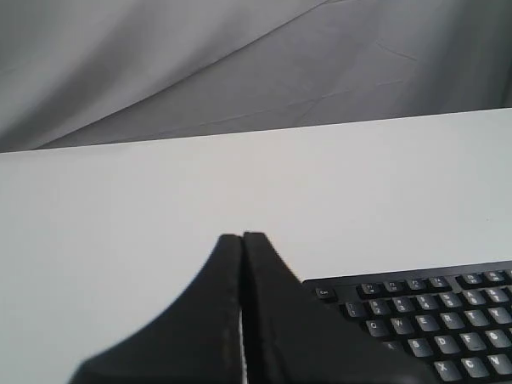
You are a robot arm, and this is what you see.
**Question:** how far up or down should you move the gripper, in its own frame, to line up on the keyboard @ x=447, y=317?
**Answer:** Down 14.2 centimeters.

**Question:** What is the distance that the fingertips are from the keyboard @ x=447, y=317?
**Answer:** About 26.1 centimeters.

